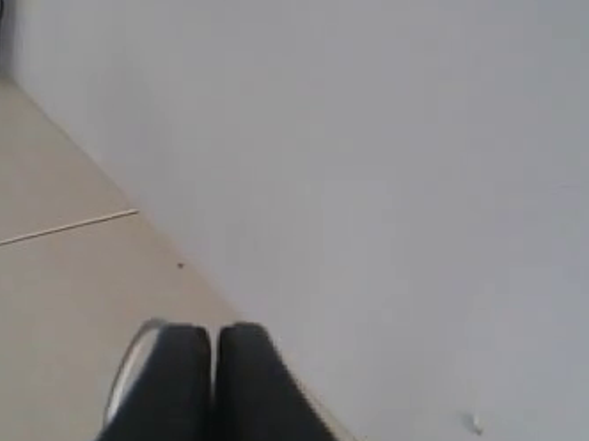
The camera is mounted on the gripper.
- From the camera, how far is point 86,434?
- 82 cm
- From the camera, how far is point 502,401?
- 74 cm
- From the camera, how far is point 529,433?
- 73 cm
